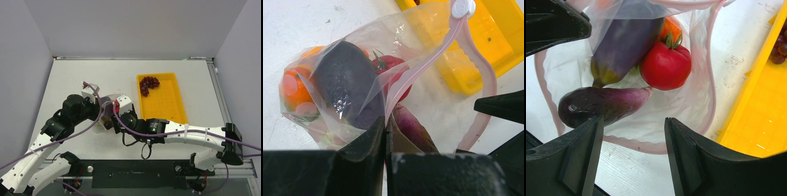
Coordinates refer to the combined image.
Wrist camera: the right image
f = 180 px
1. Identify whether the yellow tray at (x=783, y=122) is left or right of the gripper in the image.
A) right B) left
A)
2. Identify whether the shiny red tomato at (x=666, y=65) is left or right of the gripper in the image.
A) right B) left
A)
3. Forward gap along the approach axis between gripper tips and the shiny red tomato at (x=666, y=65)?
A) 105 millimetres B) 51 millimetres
A)
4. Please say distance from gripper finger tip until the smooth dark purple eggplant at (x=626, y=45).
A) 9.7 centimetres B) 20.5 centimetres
A)
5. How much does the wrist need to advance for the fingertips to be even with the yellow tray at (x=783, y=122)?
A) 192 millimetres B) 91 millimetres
B)
